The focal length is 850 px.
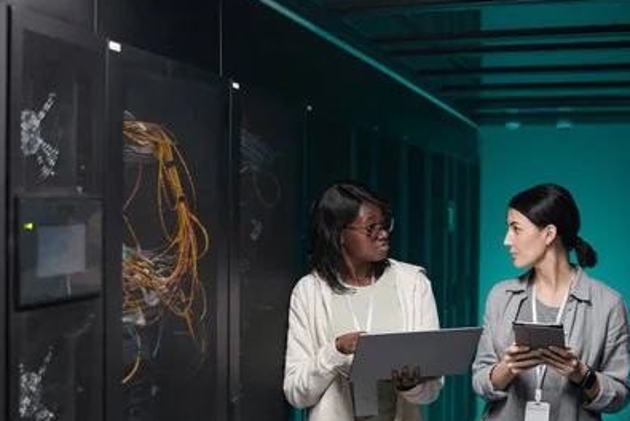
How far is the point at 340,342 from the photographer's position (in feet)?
9.24

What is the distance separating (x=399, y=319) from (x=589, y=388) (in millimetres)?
747

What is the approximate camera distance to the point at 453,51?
4704 mm

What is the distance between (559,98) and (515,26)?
2.80m

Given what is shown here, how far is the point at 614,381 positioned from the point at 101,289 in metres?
1.54

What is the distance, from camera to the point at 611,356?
8.62 feet

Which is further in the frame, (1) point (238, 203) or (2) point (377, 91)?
(2) point (377, 91)

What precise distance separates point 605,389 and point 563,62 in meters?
3.21

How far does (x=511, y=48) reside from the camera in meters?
4.64

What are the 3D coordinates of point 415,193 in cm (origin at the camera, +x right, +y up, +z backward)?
(64, 11, -544)

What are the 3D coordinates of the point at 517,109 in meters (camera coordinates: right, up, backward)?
(1.79, 0.90, -7.56)

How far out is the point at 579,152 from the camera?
8.65 m

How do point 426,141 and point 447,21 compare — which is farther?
point 426,141

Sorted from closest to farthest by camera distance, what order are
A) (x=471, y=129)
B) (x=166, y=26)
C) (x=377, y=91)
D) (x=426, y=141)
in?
(x=166, y=26)
(x=377, y=91)
(x=426, y=141)
(x=471, y=129)

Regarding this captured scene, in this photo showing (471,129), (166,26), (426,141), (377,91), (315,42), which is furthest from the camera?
(471,129)

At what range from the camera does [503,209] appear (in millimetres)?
8754

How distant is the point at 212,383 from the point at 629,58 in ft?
11.9

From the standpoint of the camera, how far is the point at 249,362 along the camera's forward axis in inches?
117

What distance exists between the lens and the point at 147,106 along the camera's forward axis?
228 cm

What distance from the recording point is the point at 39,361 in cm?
186

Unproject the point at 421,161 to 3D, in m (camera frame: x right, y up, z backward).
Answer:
(0.71, 0.32, -5.69)

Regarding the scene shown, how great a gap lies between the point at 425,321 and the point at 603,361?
651mm

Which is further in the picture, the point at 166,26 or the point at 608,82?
the point at 608,82
